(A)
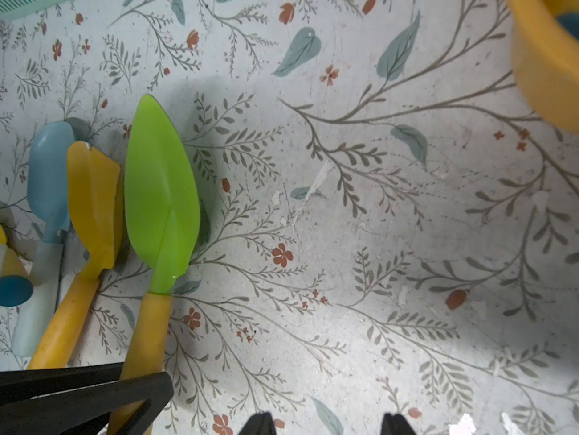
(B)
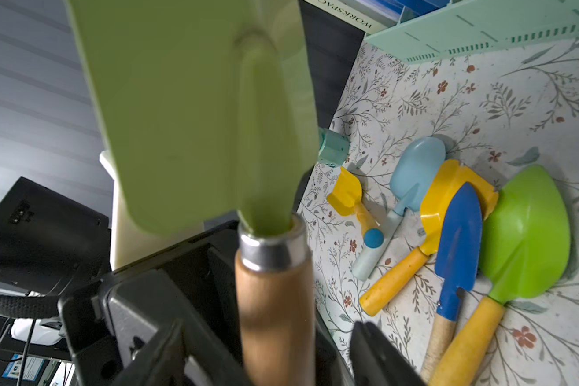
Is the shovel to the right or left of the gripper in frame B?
right
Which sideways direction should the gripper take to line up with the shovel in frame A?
left
